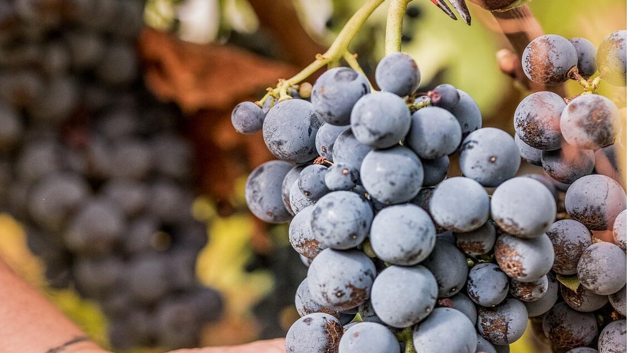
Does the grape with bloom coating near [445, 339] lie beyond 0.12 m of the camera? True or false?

true

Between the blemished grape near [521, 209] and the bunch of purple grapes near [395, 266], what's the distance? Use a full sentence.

The blemished grape near [521, 209] and the bunch of purple grapes near [395, 266] sit about 0.035 m from each other.

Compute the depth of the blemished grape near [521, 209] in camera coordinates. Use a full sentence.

Along the camera's viewing axis, the blemished grape near [521, 209] is 0.263 m out.

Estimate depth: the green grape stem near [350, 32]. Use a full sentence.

The range from the camera to the green grape stem near [350, 32] is 0.286 m.

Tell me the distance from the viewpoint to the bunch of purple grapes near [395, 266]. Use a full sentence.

As far as I can tell, the bunch of purple grapes near [395, 266] is 0.275 m from the camera.

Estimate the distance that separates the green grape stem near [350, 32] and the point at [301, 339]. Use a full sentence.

The Euclidean distance from the green grape stem near [350, 32] to the point at [301, 339] measures 0.084 m.

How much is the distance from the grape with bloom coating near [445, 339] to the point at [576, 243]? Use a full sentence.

Going straight from the grape with bloom coating near [445, 339] to the point at [576, 243] covers 0.050 m.

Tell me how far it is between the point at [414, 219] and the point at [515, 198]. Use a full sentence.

Going straight from the point at [414, 219] to the point at [515, 198] covers 0.025 m.

